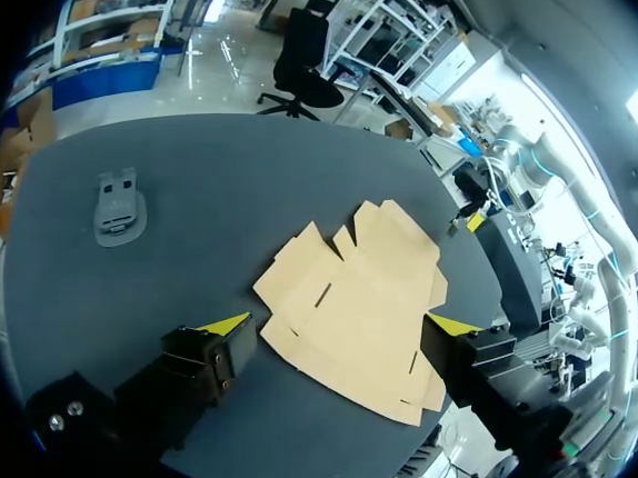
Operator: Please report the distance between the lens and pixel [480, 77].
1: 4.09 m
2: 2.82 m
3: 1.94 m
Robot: 2: 2.82 m
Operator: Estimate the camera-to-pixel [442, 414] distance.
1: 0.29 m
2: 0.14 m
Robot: 1: 0.29 m
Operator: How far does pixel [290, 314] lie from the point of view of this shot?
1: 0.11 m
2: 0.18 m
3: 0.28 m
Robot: 3: 0.28 m
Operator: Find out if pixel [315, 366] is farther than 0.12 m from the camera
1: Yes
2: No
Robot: 1: Yes
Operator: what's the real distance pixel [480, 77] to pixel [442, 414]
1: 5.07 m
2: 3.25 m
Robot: 1: 5.07 m
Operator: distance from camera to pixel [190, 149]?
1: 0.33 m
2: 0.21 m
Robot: 1: 0.33 m
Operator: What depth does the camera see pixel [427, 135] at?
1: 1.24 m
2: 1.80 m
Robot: 1: 1.24 m
